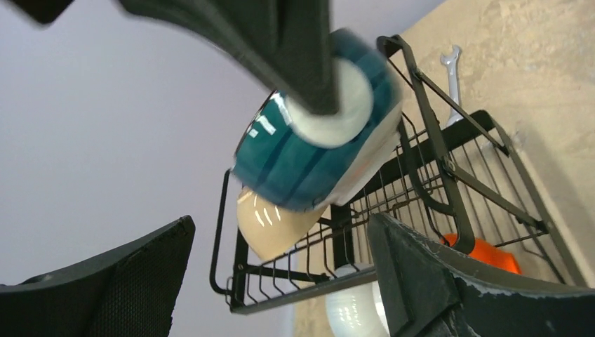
<question>Sideways move to line up with the tan bowl at column 273, row 226, please. [meters]</question>
<answer>left 0.02 metres</answer>
<question>How far off is the blue-patterned bowl at column 311, row 157 from the hand's fingertips?
A. 0.07 metres
B. 0.03 metres</question>
<answer>B</answer>
